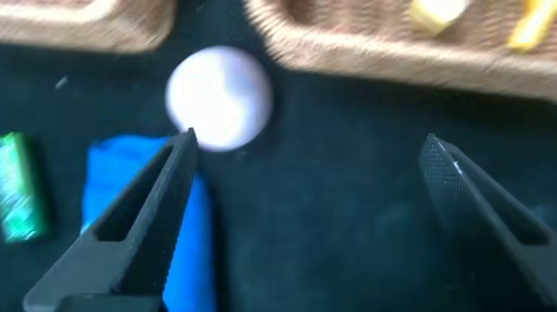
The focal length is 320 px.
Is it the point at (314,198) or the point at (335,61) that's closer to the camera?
The point at (335,61)
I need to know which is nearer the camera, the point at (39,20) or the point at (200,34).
The point at (39,20)
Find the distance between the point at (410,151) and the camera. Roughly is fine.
Approximately 233 mm
